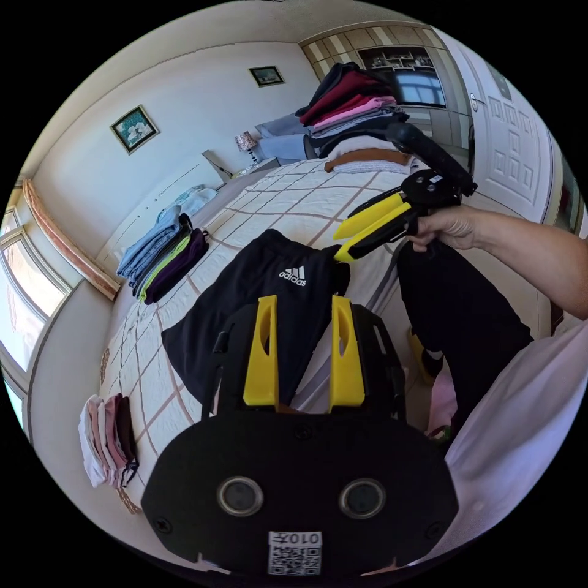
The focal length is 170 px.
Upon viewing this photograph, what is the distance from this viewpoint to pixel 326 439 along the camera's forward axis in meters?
0.043

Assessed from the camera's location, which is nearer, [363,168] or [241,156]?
[363,168]

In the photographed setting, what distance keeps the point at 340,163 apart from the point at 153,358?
0.934m

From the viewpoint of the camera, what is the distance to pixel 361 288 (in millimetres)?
288

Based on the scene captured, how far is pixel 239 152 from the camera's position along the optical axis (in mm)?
1711

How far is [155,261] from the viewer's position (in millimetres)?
530

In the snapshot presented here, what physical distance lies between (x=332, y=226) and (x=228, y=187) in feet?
5.092

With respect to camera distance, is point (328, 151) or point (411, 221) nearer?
point (411, 221)

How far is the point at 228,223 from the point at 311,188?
38.9 cm

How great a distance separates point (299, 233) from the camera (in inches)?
16.23

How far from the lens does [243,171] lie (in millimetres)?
1758

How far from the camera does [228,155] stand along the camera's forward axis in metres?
1.660

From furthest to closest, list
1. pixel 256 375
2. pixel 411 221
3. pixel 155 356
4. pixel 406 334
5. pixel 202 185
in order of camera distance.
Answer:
1. pixel 202 185
2. pixel 406 334
3. pixel 155 356
4. pixel 411 221
5. pixel 256 375

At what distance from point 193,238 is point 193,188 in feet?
5.049

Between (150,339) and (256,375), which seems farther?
(150,339)

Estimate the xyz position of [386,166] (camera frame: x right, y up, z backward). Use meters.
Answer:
(0.304, 0.442, -0.420)

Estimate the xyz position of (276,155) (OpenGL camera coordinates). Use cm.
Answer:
(-23.0, 181.7, -171.2)

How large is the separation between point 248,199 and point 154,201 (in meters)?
1.615

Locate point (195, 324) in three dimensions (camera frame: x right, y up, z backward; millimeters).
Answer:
(-195, -49, -303)

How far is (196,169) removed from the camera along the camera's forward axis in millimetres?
1492

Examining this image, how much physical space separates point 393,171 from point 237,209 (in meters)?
0.698

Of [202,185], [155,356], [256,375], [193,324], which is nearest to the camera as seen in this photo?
[256,375]

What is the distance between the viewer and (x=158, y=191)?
4.455 ft
